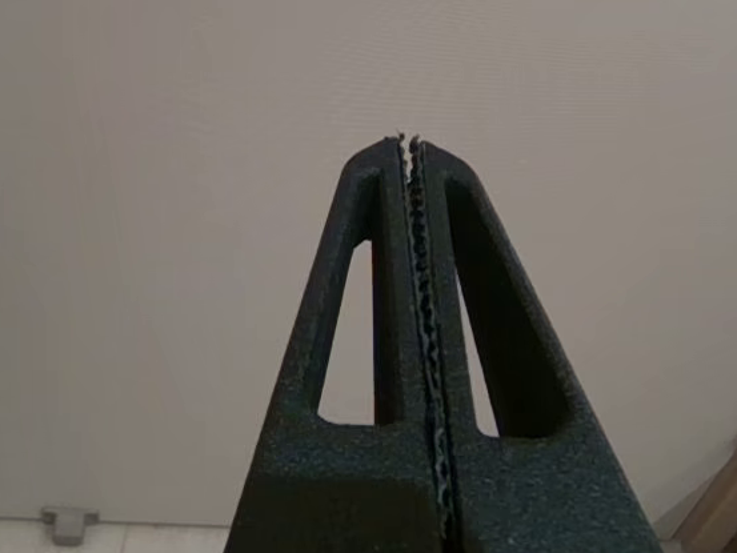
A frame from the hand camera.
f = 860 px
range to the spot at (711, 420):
31.3 in
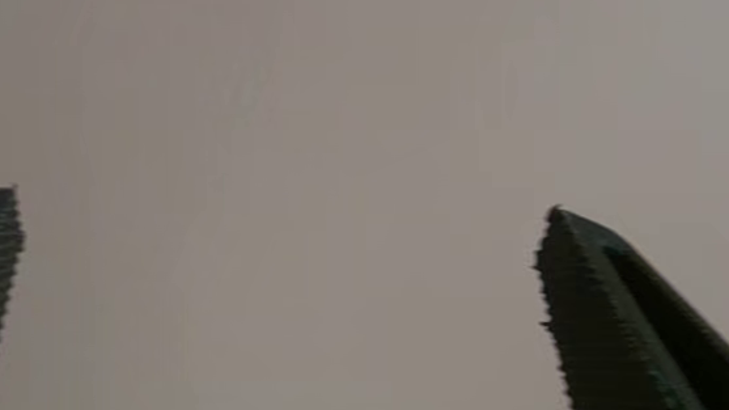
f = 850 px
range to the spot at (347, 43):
19.6 in
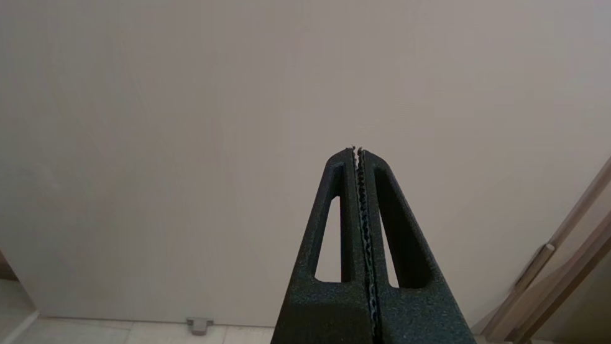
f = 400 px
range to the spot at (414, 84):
19.3 in
